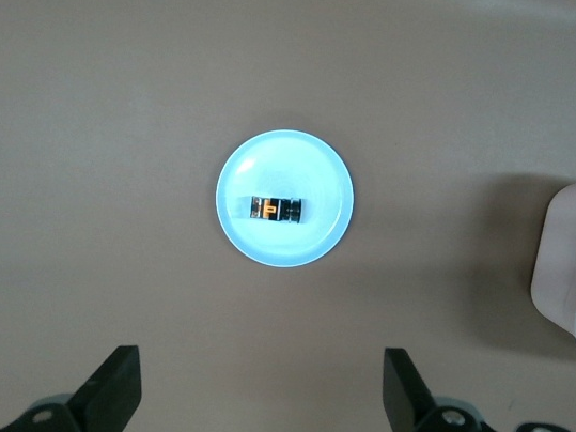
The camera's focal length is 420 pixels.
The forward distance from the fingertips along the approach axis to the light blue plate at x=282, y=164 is 0.418 meters.
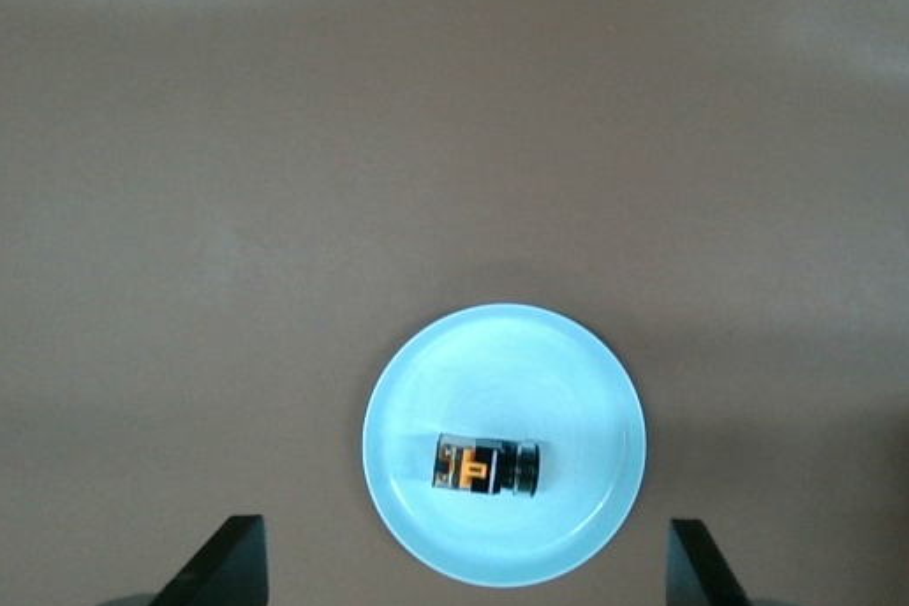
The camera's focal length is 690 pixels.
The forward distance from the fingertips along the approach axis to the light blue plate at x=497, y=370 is 0.298 meters.
